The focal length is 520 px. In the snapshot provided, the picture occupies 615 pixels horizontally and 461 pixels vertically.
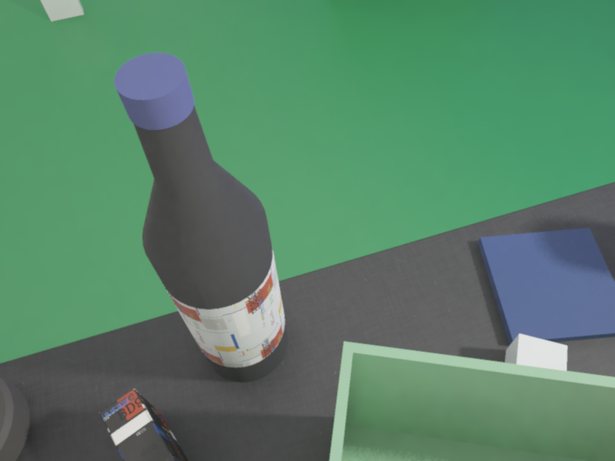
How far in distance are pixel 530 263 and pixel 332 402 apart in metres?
0.23

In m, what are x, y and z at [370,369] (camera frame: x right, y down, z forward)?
(0.037, 0.081, 0.301)

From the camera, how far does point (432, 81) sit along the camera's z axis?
198.7cm

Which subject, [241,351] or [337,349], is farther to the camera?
[337,349]

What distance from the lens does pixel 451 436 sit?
1.322 feet

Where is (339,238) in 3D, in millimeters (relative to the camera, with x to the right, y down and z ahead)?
(99, 25, 1606)

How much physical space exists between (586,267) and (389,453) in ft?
0.84

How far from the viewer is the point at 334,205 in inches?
66.03

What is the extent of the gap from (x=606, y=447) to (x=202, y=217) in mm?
322

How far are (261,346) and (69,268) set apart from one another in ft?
4.50

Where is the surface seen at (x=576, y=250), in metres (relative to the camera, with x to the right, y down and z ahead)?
(0.260, 0.020, 0.496)

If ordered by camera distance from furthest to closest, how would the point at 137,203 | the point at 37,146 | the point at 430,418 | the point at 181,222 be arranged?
1. the point at 37,146
2. the point at 137,203
3. the point at 430,418
4. the point at 181,222

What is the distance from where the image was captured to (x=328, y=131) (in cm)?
185.9

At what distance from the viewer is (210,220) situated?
0.895 ft

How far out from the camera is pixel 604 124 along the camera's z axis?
6.011 ft

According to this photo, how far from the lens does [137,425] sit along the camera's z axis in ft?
1.18

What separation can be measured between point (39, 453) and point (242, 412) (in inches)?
6.59

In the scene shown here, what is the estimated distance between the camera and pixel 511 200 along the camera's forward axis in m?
1.66

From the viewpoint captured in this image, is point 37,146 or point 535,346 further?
point 37,146

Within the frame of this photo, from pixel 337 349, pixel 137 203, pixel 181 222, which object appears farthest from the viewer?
pixel 137 203

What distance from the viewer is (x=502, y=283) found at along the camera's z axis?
0.48 metres

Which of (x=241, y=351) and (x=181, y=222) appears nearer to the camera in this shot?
(x=181, y=222)

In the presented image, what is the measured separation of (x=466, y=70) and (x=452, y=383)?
193.4cm
